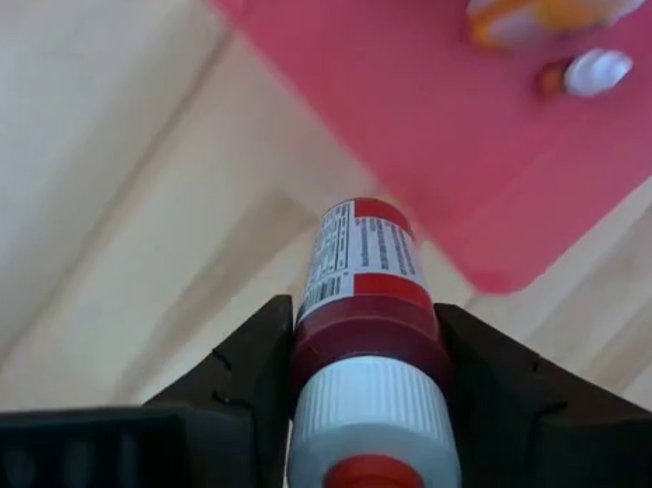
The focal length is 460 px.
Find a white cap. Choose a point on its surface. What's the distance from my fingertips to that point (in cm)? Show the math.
Where the fingertips would meet: pixel (367, 319), depth ≈ 11.0 cm
White cap: pixel (599, 68), depth ≈ 20.4 cm
Forward = object depth - fingertip depth = 20.4 - 11.0 = 9.4 cm
Right of the fingertips ≈ 11.4 cm
Down from the fingertips ≈ -9.7 cm
Distance = √(forward² + right² + down²) = √(9.4² + 11.4² + (-9.7)²) = 17.7 cm
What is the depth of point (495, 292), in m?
0.286
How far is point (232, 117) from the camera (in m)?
0.245
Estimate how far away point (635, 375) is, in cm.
31.7
